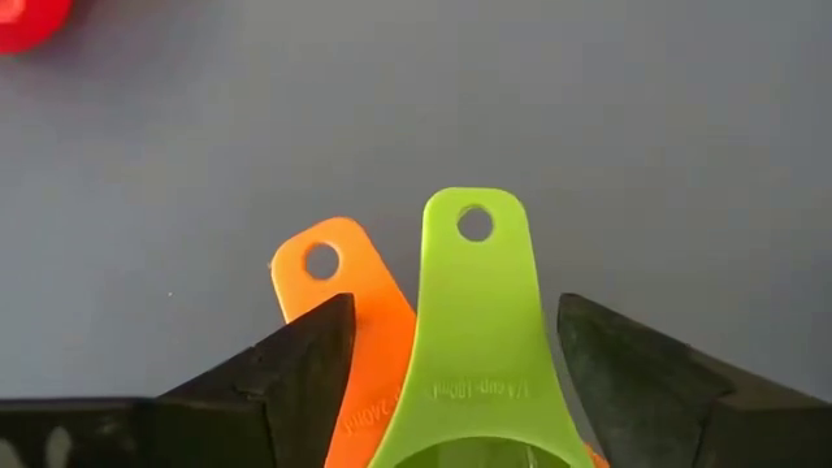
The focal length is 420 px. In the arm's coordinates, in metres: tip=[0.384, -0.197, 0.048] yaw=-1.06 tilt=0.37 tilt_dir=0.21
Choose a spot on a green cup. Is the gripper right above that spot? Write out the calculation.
Green cup: at (471, 312)
Spot straight below the gripper: (458, 311)
Error right in the image ≈ 0.002 m
Error up in the image ≈ 0.000 m
Image right, in the arm's axes = (cos(yaw), sin(yaw)) = (cos(-1.06), sin(-1.06)) = (0.489, -0.872)
Image up, in the arm's axes = (-sin(yaw), cos(yaw)) = (0.872, 0.489)
Move = error right · image right + error up · image up = 0.002 · (0.489, -0.872) + 0.000 · (0.872, 0.489) = (0.001, -0.002) m
New position = tip + move = (0.384, -0.197) + (0.001, -0.002) = (0.385, -0.199) m
Length of the move = √(0.001² + (-0.002)²) = 0.002 m
Lined up (within 0.02 m)? 0.002 < 0.02, so yes
